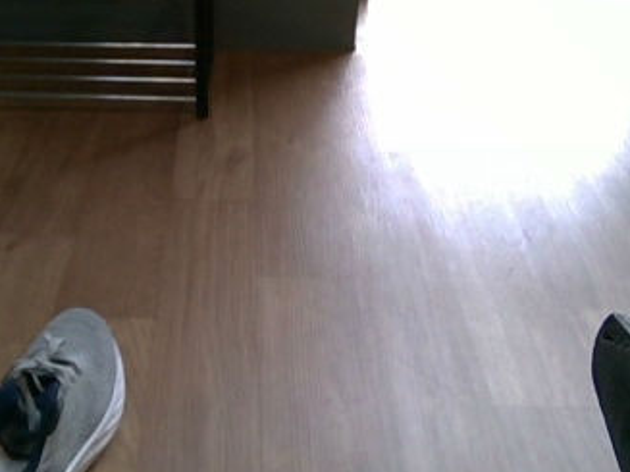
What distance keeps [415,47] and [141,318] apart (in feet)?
2.646

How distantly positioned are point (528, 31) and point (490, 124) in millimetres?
393

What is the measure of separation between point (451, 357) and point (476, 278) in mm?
130

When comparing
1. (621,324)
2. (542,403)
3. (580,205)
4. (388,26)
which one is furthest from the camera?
(388,26)

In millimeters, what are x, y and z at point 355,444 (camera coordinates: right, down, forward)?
(33, 181, 702)

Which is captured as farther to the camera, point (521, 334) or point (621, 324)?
point (521, 334)

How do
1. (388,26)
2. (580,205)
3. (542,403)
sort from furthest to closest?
(388,26), (580,205), (542,403)

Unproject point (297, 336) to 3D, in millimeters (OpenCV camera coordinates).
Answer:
(-19, 99, 791)

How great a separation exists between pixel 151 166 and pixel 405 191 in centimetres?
33.3

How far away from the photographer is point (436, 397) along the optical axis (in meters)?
0.752

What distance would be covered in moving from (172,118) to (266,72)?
0.700ft

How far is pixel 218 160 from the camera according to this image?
40.46 inches

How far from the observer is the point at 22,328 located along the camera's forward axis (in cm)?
75.3

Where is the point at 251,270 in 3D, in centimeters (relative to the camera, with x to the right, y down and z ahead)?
(-7.2, 3.7, 85.9)

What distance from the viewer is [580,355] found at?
815 millimetres

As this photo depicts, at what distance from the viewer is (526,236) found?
3.155ft

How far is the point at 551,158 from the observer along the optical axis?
1110mm

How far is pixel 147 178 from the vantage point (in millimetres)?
979

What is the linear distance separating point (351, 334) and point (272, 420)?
138 mm

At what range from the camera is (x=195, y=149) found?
3.427 ft

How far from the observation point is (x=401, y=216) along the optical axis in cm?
96.9

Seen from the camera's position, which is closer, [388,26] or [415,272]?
[415,272]

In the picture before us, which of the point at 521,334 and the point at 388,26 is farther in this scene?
the point at 388,26
